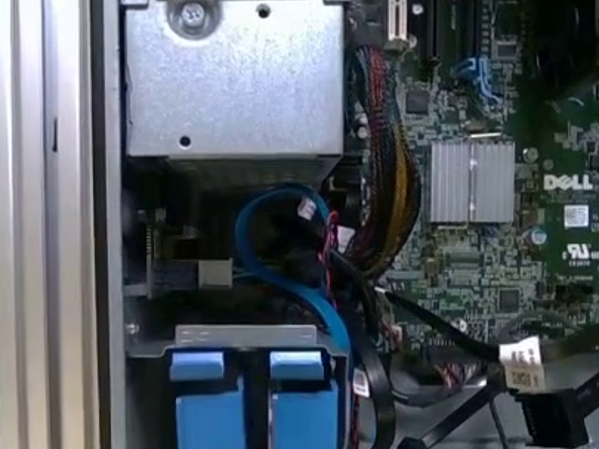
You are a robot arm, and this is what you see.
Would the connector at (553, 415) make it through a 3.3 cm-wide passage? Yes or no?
yes
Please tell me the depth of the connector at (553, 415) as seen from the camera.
144 mm
